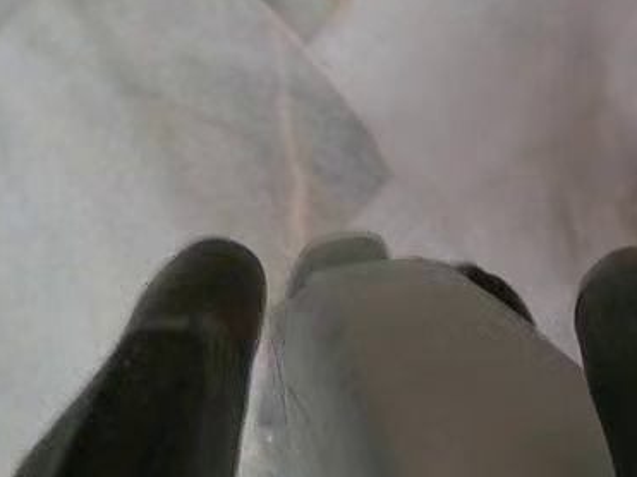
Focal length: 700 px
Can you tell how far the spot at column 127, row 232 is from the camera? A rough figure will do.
23 inches
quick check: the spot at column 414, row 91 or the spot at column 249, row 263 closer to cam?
The spot at column 249, row 263
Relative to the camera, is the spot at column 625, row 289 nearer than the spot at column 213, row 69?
Yes
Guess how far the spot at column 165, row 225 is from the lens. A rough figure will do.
23 inches
